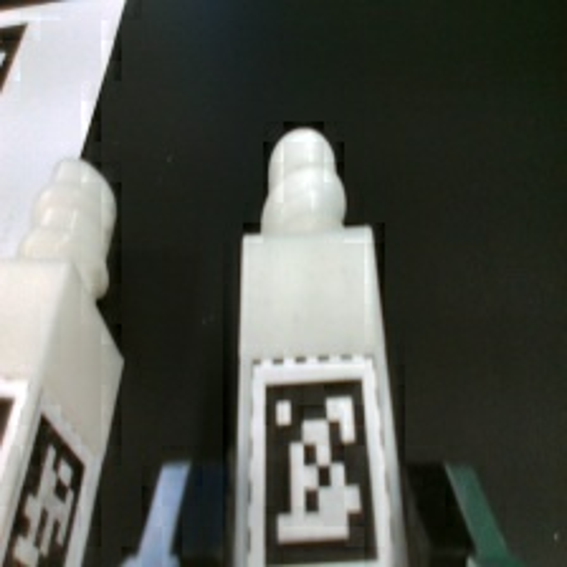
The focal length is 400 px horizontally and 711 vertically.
(1) i need the depth for the spot at <439, 112>
Solution: Approx. 5.8 in.
(2) farther from camera: the spot at <244, 51> than the spot at <363, 198>? Return a boolean.
Solution: True
(3) So how far away from us is the spot at <34, 135> in this picture?
Solution: Approx. 6.6 in.
(4) From the camera's viewpoint, is the spot at <82, 441> closer in than the spot at <510, 130>? Return a boolean.
Solution: True
(5) Estimate the distance from the camera to the spot at <36, 537>.
Solution: Approx. 3.6 in.
(6) From the spot at <36, 537>, how far is the spot at <510, 130>?
Solution: Approx. 6.2 in.
